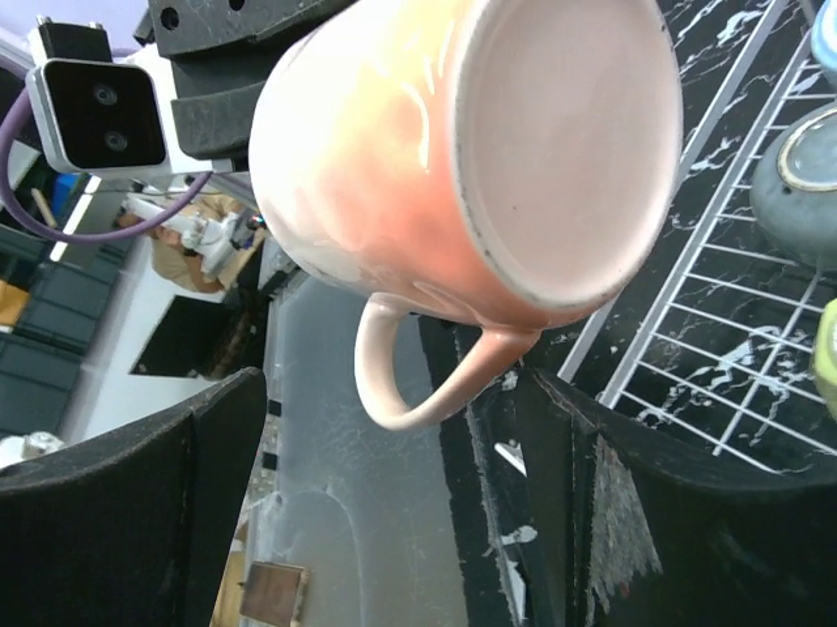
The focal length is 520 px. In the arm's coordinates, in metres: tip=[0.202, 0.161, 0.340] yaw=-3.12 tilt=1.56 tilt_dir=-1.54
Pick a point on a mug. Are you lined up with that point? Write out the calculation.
Mug: pixel (463, 160)
Spot straight below the gripper: (774, 557)
Gap right in the image: about 0.065 m (as if seen from straight overhead; perspective puts the point's pixel left of the landing spot)
Gap up in the image: about -0.002 m
Image right, in the arm's axes = (cos(yaw), sin(yaw)) = (cos(-3.12), sin(-3.12)) = (-1.000, -0.022)
Image up, in the arm's axes = (-sin(yaw), cos(yaw)) = (0.022, -1.000)
Move = gap right * image right + gap up * image up = 0.065 * (-1.000, -0.022) + (-0.002) * (0.022, -1.000) = (-0.065, 0.001) m
New position = tip + move = (0.202, 0.161) + (-0.065, 0.001) = (0.137, 0.162) m
Length of the move = sqrt((-0.065)^2 + 0.001^2) = 0.065 m
Lined up (within 0.02 m)? 0.065 >= 0.02, so no
